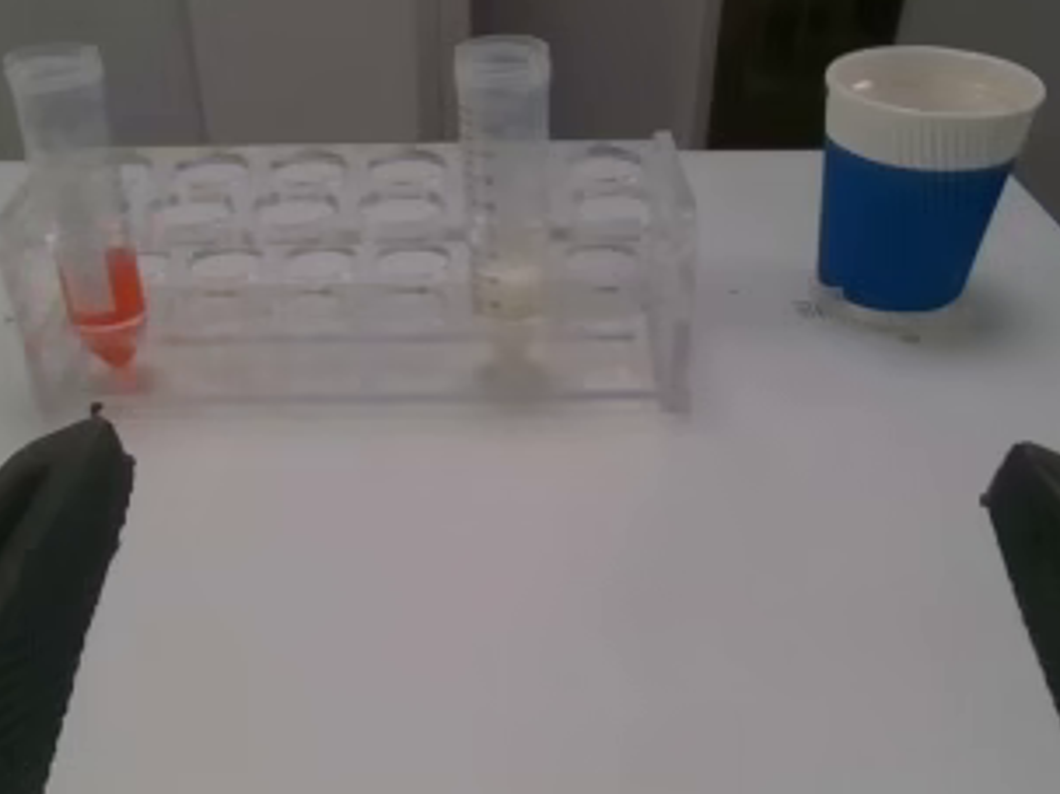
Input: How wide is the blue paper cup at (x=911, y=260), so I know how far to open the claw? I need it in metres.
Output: around 0.06 m
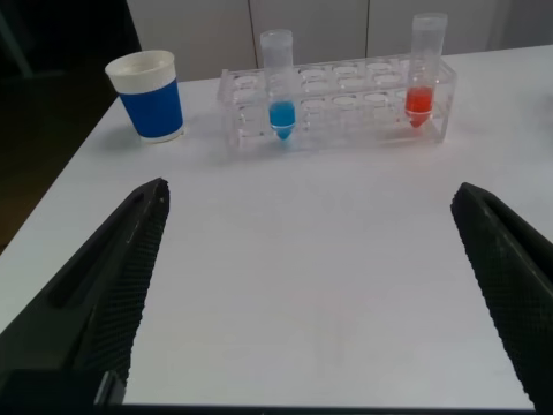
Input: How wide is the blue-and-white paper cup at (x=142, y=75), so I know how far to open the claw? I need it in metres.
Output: around 0.06 m
